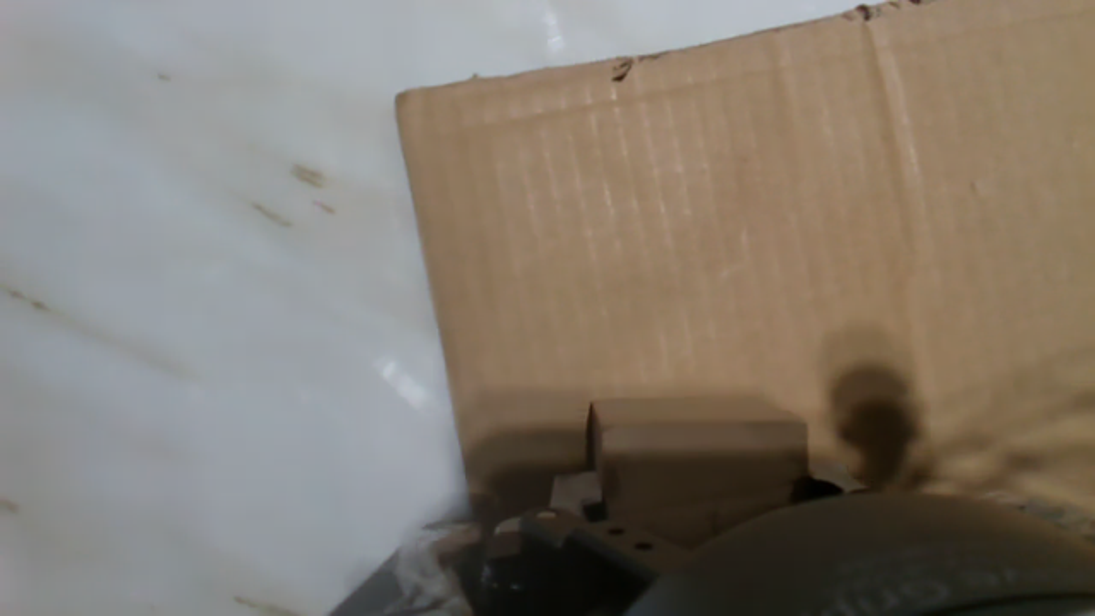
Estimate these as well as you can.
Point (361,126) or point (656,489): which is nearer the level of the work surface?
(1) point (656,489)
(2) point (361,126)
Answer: (2)
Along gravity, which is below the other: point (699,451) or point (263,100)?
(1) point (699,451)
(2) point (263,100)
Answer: (2)
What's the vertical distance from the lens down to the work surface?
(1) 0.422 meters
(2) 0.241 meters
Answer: (2)
